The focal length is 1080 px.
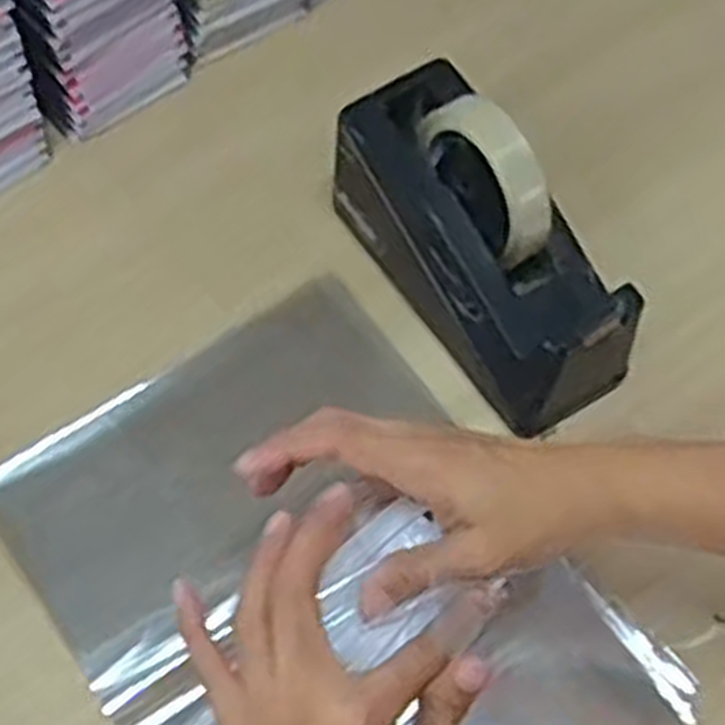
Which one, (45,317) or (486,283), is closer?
(486,283)

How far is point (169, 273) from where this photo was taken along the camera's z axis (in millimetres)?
748

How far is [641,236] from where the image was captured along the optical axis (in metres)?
0.737

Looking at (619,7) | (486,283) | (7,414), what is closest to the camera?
(486,283)

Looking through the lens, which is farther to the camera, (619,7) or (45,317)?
(619,7)

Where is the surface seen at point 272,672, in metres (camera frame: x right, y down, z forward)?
(-0.033, 0.115, 0.391)

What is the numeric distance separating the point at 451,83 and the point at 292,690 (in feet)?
1.304

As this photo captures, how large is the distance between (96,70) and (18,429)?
23.8cm

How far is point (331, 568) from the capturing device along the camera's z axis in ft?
1.516

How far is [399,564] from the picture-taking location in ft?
1.468

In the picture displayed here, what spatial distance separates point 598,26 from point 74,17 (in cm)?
36.3

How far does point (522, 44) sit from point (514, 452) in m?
0.428

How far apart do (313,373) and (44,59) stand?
0.262 m

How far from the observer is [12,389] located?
0.687m

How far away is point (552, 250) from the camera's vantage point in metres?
0.624

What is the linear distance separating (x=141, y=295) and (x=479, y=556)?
1.244 feet

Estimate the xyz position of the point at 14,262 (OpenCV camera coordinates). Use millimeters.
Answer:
(-233, -67, 708)

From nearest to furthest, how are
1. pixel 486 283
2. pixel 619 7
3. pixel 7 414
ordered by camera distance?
pixel 486 283 → pixel 7 414 → pixel 619 7

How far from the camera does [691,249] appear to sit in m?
0.733

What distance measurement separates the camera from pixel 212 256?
0.760m

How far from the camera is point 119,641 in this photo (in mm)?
569

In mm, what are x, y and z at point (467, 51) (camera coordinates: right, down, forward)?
(70, -215, 790)
